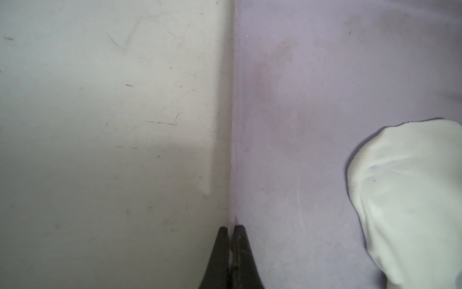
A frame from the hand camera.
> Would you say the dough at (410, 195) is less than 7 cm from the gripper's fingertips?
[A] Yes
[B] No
[B] No
